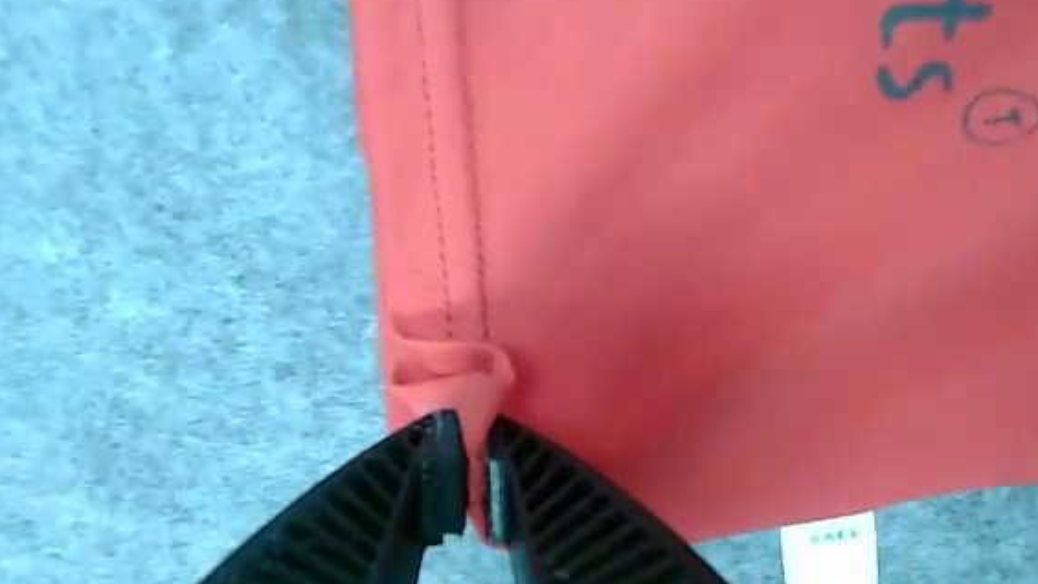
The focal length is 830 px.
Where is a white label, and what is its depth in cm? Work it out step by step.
Position in the image: (833, 559)
Edges: (783, 573), (877, 556)
Apparent size = √((877 − 783)² + (573 − 556)²) = 96 px
Real size ≈ 2.2 cm
Depth = focal length × real size ÷ apparent size = 830 × 2.2 ÷ 96 = 19.0 cm
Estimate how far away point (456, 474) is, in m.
0.125
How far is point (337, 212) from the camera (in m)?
0.155
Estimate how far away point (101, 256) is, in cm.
15.9
